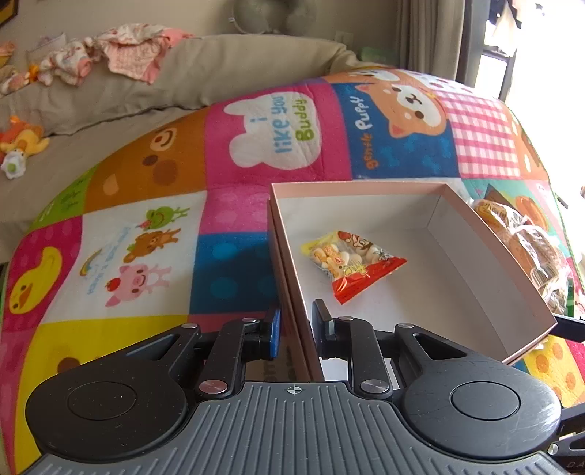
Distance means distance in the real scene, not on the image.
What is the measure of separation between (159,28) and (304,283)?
1024mm

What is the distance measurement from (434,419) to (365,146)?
0.375 meters

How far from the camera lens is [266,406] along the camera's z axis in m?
0.055

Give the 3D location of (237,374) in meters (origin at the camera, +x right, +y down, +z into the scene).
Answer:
(-0.015, 0.035, 0.065)

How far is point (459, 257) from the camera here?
238mm

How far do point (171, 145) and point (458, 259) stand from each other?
38.1 centimetres

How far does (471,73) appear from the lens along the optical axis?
0.637m

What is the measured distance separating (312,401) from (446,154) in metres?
0.449

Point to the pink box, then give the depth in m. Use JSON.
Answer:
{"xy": [366, 190], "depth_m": 0.245}

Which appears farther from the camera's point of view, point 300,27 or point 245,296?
point 300,27

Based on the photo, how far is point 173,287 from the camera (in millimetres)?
223

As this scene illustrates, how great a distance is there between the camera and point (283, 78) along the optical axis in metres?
0.843

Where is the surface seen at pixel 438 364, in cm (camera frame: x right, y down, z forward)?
(4.2, 3.5, 6.5)

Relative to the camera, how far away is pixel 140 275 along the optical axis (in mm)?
232

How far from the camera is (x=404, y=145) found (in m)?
0.375

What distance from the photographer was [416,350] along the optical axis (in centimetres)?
7.5

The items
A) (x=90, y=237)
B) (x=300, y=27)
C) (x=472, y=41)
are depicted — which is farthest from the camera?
(x=300, y=27)

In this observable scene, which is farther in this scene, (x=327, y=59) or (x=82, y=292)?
(x=327, y=59)
